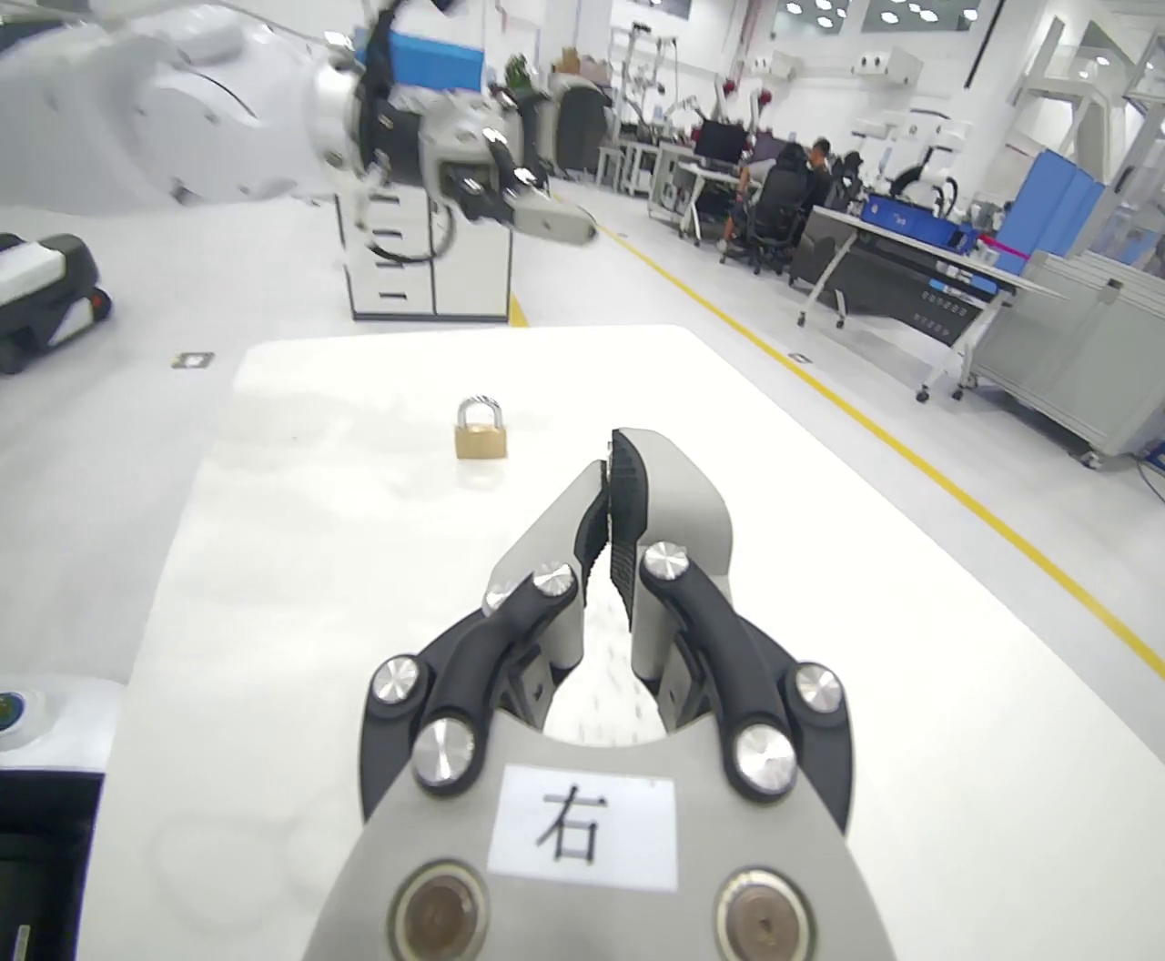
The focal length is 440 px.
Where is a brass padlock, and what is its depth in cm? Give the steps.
Location: (475, 441)
Endpoints: (455, 427), (504, 427)
Apparent span = 504 - 455 = 49 px
Actual span ≈ 4.3 cm
Distance = focal length * actual span / apparent span = 440 * 4.3 / 49 = 38.6 cm
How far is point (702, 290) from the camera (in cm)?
342.2
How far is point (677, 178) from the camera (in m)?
4.829
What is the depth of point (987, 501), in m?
1.695
